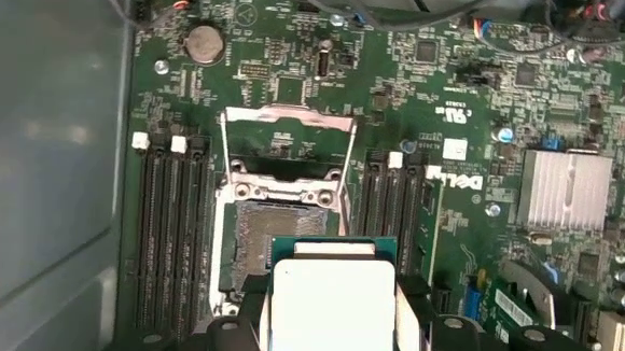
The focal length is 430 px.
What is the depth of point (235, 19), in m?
0.240
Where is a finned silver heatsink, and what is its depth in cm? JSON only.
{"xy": [565, 186], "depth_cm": 23.8}
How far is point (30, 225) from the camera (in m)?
0.165
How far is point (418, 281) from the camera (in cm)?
14.0
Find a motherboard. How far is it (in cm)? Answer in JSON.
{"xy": [285, 117], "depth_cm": 24.5}
